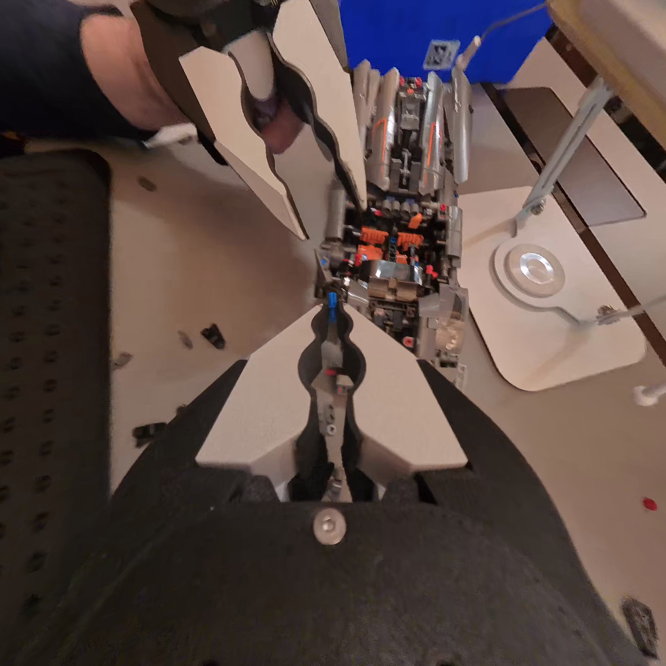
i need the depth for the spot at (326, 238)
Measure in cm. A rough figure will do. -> 24 cm
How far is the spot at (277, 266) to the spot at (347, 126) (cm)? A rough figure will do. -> 15 cm
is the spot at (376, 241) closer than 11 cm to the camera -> No
